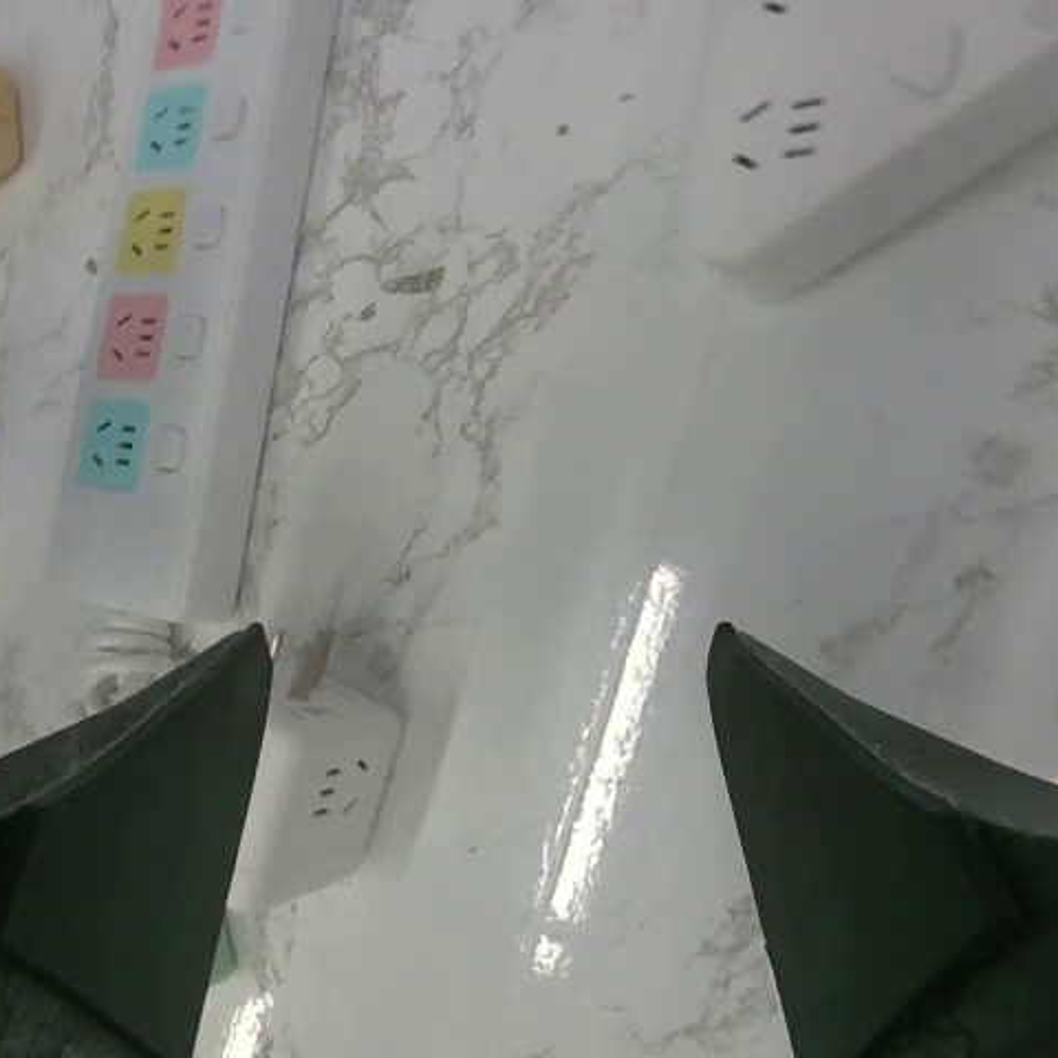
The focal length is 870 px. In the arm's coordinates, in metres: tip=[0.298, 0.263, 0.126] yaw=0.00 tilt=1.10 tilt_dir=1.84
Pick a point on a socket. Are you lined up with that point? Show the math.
Socket: pixel (117, 424)
Where the gripper would land if lowered straight down: (674, 661)
Error right in the picture ~ -0.202 m
Error up in the picture ~ 0.091 m
Picture right, in the arm's axes = (cos(yaw), sin(yaw)) = (cos(0.00), sin(0.00)) = (1.000, 0.000)
Picture up, in the arm's axes = (-sin(yaw), cos(yaw)) = (0.000, 1.000)
Move = error right * picture right + error up * picture up = -0.202 * (1.000, 0.000) + 0.091 * (0.000, 1.000) = (-0.202, 0.091) m
New position = tip + move = (0.298, 0.263) + (-0.202, 0.091) = (0.096, 0.354) m
Distance to move = sqrt((-0.202)**2 + 0.091**2) = 0.222 m
Lined up (within 0.02 m)? 0.222 >= 0.02, so no
